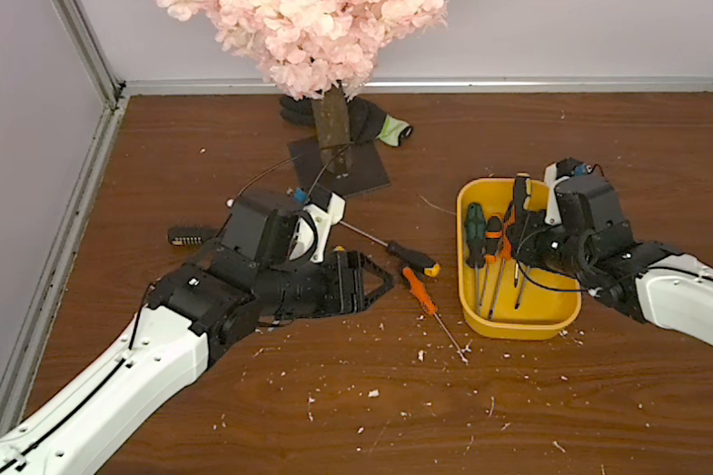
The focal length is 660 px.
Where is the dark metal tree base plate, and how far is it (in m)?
(365, 172), 1.113 m
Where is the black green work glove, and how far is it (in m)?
(369, 123), 1.155 m
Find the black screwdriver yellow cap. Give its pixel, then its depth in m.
(432, 271), 0.966 m
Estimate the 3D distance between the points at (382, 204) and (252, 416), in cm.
37.4
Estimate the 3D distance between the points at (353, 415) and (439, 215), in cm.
33.6
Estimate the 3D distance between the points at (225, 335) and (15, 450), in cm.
17.6
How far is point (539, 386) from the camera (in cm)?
87.8
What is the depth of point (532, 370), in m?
0.893
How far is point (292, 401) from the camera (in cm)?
87.2
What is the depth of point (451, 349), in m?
0.912
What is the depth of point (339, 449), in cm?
83.4
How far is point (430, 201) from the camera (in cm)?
107.9
